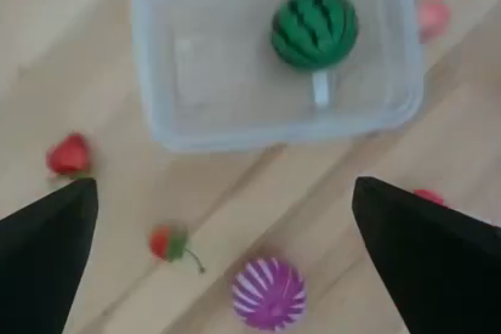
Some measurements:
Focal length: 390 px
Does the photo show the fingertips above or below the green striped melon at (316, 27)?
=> below
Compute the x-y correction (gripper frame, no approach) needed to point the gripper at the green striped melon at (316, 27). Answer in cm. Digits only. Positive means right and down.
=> +7, -3
